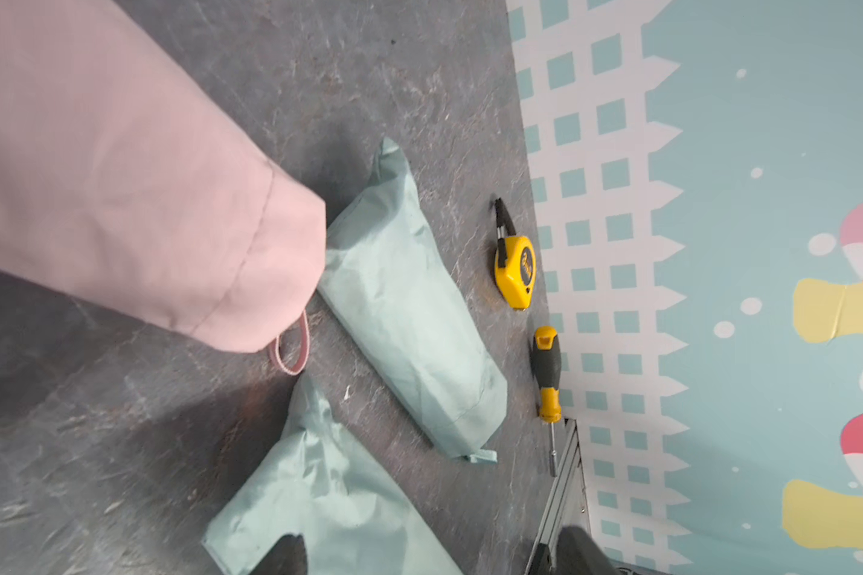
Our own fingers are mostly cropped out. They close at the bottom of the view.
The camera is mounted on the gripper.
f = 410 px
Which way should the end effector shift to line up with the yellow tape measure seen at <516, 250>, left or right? Right!
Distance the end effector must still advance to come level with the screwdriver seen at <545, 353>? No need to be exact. Roughly 34cm.
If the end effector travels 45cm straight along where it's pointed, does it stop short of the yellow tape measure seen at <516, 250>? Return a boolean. false
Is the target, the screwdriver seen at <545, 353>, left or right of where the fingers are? Right, that's it.
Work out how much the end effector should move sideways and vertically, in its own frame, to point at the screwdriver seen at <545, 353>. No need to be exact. It's 13cm right and 14cm down.
